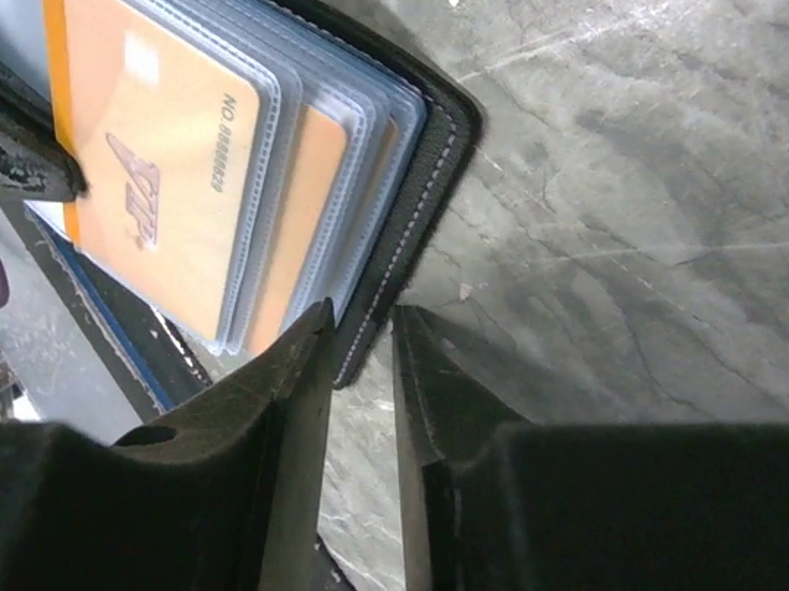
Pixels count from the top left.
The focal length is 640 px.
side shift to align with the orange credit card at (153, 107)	Left 4.2 cm.
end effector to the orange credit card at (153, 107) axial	2.2 cm.
